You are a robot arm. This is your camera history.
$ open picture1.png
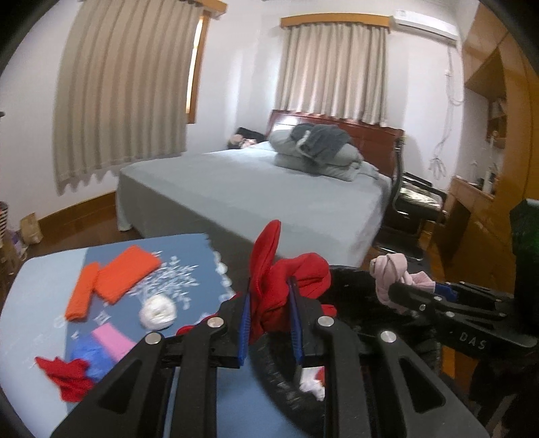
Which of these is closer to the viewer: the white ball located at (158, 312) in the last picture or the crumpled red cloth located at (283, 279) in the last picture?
It looks like the crumpled red cloth is nearer.
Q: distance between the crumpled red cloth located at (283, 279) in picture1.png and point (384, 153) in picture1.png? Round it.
That's roughly 2.38 metres.
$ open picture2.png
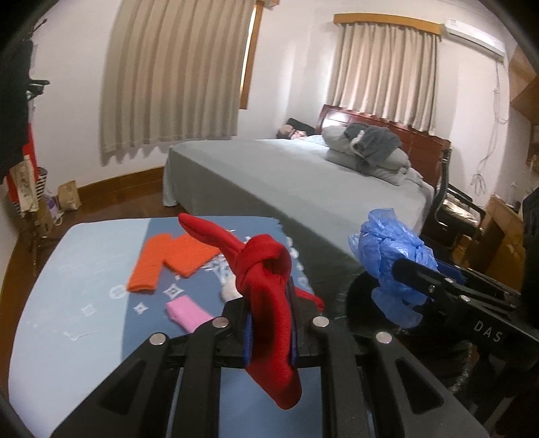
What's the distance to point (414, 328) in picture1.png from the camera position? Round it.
Depth: 0.28 metres.
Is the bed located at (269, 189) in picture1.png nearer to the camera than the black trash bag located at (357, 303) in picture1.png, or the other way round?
The black trash bag is in front.
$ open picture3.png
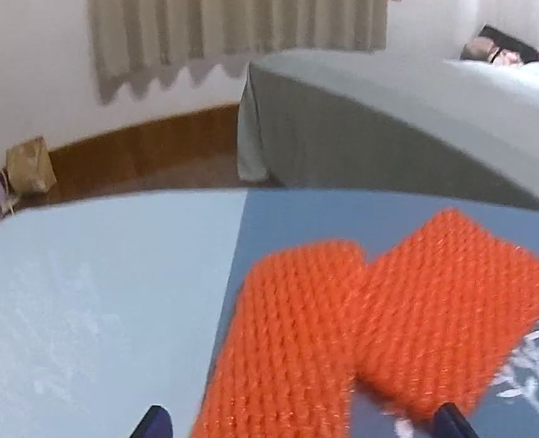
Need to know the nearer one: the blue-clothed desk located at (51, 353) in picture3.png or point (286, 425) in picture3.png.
Point (286, 425) in picture3.png is nearer.
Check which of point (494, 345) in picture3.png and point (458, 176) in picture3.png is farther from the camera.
Point (458, 176) in picture3.png is farther.
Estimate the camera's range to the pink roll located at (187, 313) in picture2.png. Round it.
Estimated at 0.25 metres.
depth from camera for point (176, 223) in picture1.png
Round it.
Around 0.91 metres.
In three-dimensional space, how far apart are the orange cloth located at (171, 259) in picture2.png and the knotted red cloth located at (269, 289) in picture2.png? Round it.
~0.31 metres
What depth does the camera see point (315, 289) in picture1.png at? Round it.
Roughly 0.13 metres from the viewpoint.
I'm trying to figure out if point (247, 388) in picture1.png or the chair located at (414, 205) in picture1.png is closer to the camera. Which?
Point (247, 388) in picture1.png, I think.
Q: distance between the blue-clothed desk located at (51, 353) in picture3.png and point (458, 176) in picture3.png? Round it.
About 0.67 metres.
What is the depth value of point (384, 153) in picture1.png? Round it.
It's about 1.92 metres away.
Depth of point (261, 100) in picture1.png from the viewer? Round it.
About 2.66 metres from the camera.
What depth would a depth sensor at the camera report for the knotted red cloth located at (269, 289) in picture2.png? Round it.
0.08 metres, roughly.
